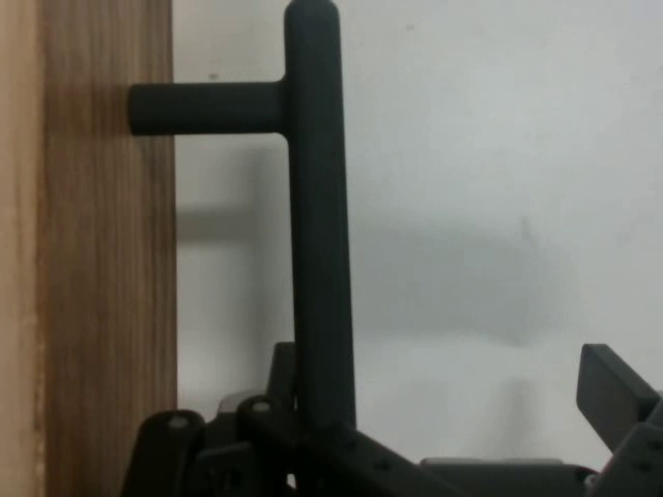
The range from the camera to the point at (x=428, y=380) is 23.4 cm.
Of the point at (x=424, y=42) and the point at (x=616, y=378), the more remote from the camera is the point at (x=424, y=42).
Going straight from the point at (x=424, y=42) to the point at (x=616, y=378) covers 15.0 cm.
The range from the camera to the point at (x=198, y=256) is 24.1 cm.
